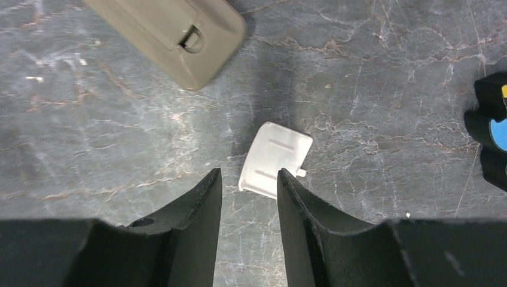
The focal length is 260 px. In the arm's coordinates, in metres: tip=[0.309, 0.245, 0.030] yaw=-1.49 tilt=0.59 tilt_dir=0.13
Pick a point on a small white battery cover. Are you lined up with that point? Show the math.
Small white battery cover: at (275, 156)
Spot straight below the gripper: (250, 160)
Offset right in the image ≈ 0.016 m
Offset up in the image ≈ 0.003 m
Image right, in the arm's axes = (cos(yaw), sin(yaw)) = (cos(-1.49), sin(-1.49)) = (0.081, -0.997)
Image up, in the arm's axes = (-sin(yaw), cos(yaw)) = (0.997, 0.081)
Move = offset right × image right + offset up × image up = 0.016 × (0.081, -0.997) + 0.003 × (0.997, 0.081) = (0.004, -0.016) m
Target = tip + move = (0.309, 0.245) + (0.004, -0.016) = (0.313, 0.229) m
Distance to move = √(0.004² + (-0.016)²) = 0.016 m
Lined up (within 0.02 m)? 0.016 < 0.02, so yes
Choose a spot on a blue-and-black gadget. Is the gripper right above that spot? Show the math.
Blue-and-black gadget: at (492, 134)
Spot straight below the gripper: (250, 160)
Offset right in the image ≈ 0.134 m
Offset up in the image ≈ 0.023 m
Image right, in the arm's axes = (cos(yaw), sin(yaw)) = (cos(-1.49), sin(-1.49)) = (0.081, -0.997)
Image up, in the arm's axes = (-sin(yaw), cos(yaw)) = (0.997, 0.081)
Move = offset right × image right + offset up × image up = 0.134 × (0.081, -0.997) + 0.023 × (0.997, 0.081) = (0.034, -0.132) m
Target = tip + move = (0.309, 0.245) + (0.034, -0.132) = (0.343, 0.113) m
Distance to move = √(0.034² + (-0.132)²) = 0.136 m
Lined up (within 0.02 m)? 0.136 ≥ 0.02, so no
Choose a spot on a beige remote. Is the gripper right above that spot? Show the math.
Beige remote: at (174, 30)
Spot straight below the gripper: (250, 160)
Offset right in the image ≈ -0.035 m
Offset up in the image ≈ 0.076 m
Image right, in the arm's axes = (cos(yaw), sin(yaw)) = (cos(-1.49), sin(-1.49)) = (0.081, -0.997)
Image up, in the arm's axes = (-sin(yaw), cos(yaw)) = (0.997, 0.081)
Move = offset right × image right + offset up × image up = -0.035 × (0.081, -0.997) + 0.076 × (0.997, 0.081) = (0.073, 0.041) m
Target = tip + move = (0.309, 0.245) + (0.073, 0.041) = (0.382, 0.286) m
Distance to move = √(0.073² + 0.041²) = 0.084 m
Lined up (within 0.02 m)? 0.084 ≥ 0.02, so no
